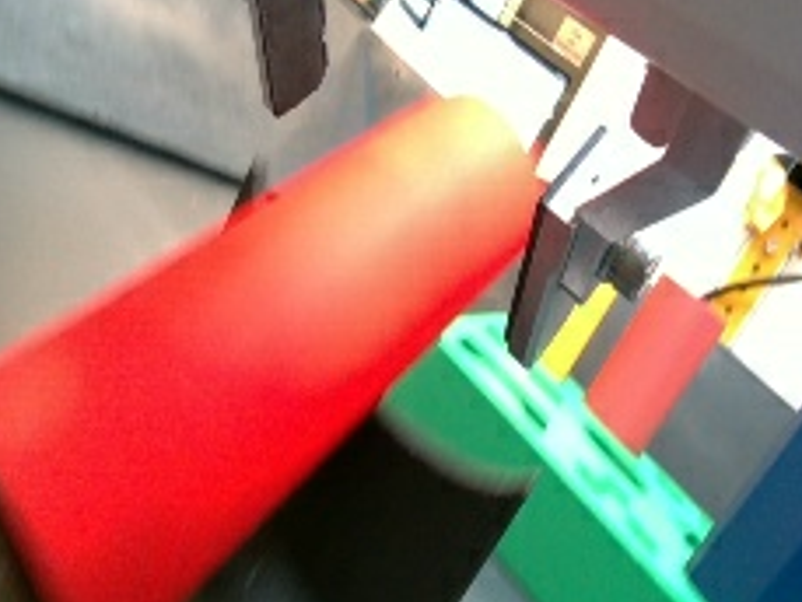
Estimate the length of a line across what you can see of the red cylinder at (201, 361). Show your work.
Physical size ≈ 13.7 cm
Endpoints: (19, 547), (458, 99)
Size in pixels = √((458 - 19)² + (547 - 99)²) = 627 px
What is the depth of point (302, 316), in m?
0.114
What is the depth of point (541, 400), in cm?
34.5
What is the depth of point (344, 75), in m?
0.616
